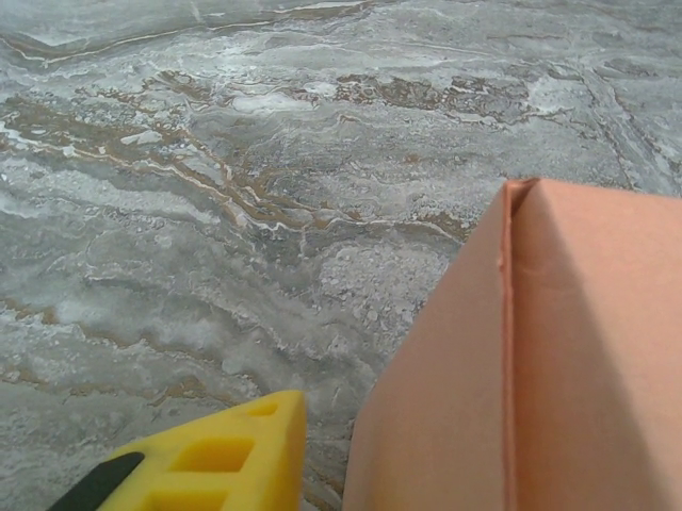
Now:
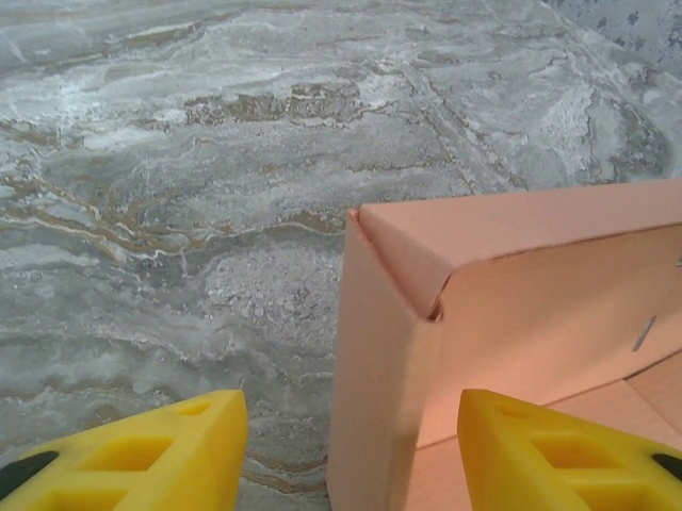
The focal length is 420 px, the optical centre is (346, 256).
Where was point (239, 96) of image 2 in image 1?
[394, 79]
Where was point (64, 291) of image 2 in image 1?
[181, 244]
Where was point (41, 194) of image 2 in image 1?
[183, 144]
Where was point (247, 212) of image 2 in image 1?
[380, 202]
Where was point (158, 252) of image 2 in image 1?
[279, 225]
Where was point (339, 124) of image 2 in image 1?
[499, 124]
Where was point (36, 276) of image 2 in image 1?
[160, 223]
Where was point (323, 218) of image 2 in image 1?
[464, 225]
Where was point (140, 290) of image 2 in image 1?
[252, 260]
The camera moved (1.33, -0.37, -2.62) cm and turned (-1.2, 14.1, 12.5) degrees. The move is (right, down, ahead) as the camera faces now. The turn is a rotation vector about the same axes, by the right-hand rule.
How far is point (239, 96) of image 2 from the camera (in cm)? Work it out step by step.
In image 1: (394, 79)
Lens distortion: small
Without the rotation = (394, 79) rotated by (1.2, -14.1, -12.5) degrees = (249, 71)
Parallax in y = 71 - 96 = -25 px
Pixels from centre = 71 - 256 = -185 px
Depth = (focal length * move down - pixels from centre * move ahead) / parallax = (420 * (-0.37) - (-185) * (-2.62)) / (-25) = (-155.4 - 484.7) / (-25) = -640.1 / (-25) = 25.6 cm
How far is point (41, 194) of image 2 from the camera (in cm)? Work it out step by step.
In image 1: (183, 144)
Lens distortion: small
Without the rotation = (183, 144) rotated by (1.2, -14.1, -12.5) degrees = (22, 173)
Parallax in y = 173 - 194 = -21 px
Pixels from centre = 173 - 256 = -83 px
Depth = (focal length * move down - pixels from centre * move ahead) / parallax = (420 * (-0.37) - (-83) * (-2.62)) / (-21) = (-155.4 - 217.46) / (-21) = -372.86 / (-21) = 17.8 cm
